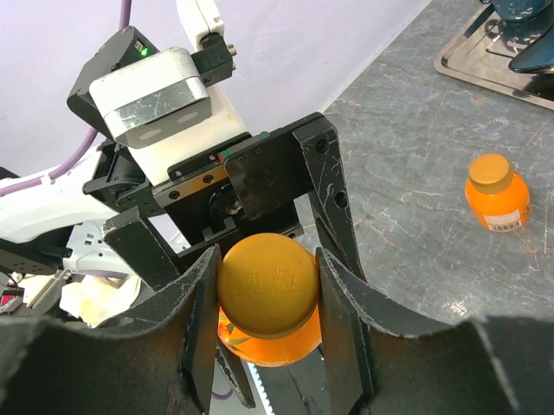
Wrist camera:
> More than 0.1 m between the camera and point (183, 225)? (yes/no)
yes
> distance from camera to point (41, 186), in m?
0.332
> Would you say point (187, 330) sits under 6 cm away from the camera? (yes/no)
no
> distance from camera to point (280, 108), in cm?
77.7
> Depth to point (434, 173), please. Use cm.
52.6
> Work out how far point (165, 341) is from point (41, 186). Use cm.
34.2
